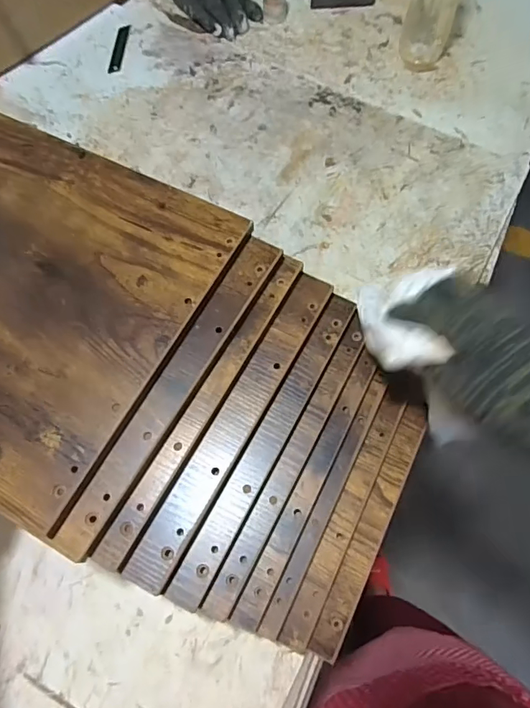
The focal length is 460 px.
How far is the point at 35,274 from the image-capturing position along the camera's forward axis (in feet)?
1.206

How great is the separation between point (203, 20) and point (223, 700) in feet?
2.732

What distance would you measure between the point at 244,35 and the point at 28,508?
71.1cm

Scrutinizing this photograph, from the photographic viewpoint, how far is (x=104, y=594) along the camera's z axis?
0.384 meters

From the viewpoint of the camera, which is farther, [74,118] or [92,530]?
[74,118]

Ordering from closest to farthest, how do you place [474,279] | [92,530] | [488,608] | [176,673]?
[92,530] < [176,673] < [474,279] < [488,608]

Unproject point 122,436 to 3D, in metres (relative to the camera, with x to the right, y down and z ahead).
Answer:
(-0.100, 0.058, 0.324)

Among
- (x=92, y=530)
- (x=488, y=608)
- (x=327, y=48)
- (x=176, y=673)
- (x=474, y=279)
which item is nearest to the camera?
(x=92, y=530)

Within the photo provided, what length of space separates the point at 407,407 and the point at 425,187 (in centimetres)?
29.2

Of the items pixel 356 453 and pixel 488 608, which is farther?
pixel 488 608

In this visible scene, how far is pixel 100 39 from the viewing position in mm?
674

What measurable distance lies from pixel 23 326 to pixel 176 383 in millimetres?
121

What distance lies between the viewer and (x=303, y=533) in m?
0.364

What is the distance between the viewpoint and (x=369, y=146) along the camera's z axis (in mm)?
592

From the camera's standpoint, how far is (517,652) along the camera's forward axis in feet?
3.885

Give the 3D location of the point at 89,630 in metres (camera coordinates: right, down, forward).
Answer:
(-0.143, 0.227, 0.374)

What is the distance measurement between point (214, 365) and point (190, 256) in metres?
0.090

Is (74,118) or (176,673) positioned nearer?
(176,673)

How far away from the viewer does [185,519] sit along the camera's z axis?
0.327 m

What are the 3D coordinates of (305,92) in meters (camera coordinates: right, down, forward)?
(0.055, -0.352, 0.634)

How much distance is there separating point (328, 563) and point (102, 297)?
278mm

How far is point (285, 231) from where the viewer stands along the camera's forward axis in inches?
21.13

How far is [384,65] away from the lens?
68.1 cm
